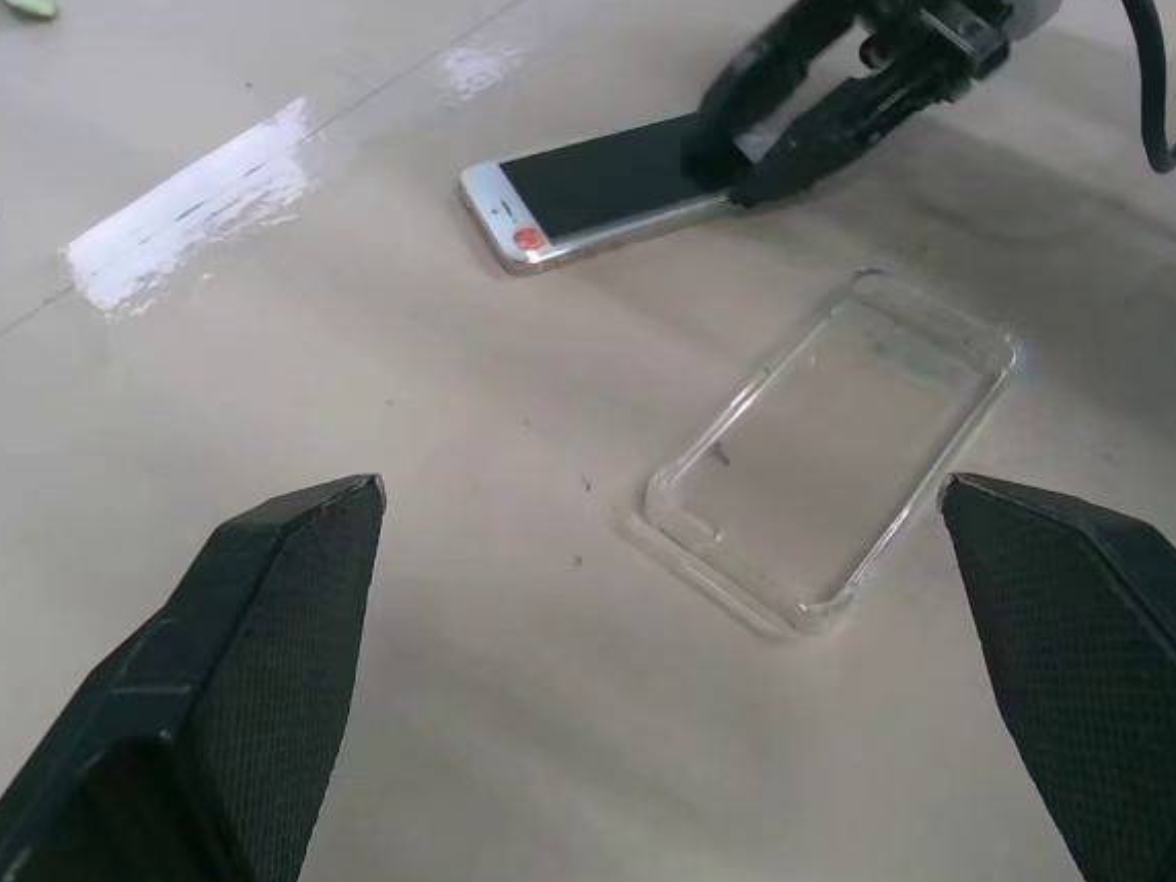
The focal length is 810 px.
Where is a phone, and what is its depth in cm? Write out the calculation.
Location: (578, 200)
Edge pixels: (480, 225), (748, 160)
Span in the image = sqrt((748 - 480)^2 + (225 - 160)^2) = 276 px
Physical span: about 9.5 cm
Distance from the camera = focal length * physical span / span in the image = 810 * 9.5 / 276 = 27.9 cm
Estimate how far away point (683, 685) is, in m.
0.178
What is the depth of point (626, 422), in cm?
22.0
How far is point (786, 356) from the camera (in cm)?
23.6
